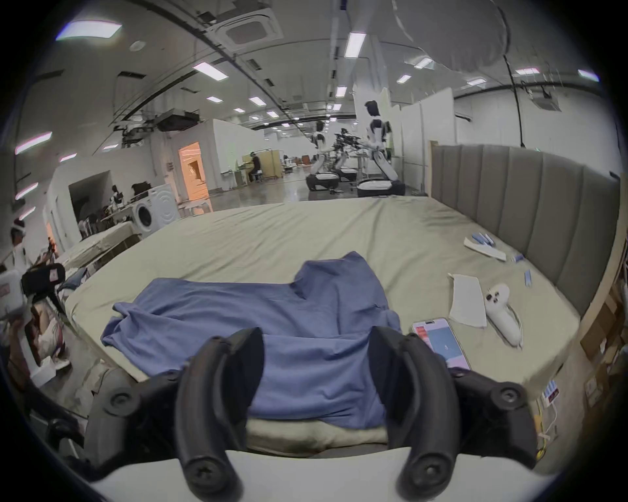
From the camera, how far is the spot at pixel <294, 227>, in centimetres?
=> The depth is 71.8 centimetres.
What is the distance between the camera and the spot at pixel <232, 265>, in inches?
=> 19.6 inches.
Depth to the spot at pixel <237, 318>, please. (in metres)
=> About 0.309 metres.
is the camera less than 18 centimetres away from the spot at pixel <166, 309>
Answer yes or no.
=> No.
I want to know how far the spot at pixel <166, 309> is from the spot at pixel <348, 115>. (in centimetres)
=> Around 884.0 centimetres, point to point.
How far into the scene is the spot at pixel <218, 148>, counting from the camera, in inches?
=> The depth is 238.0 inches.
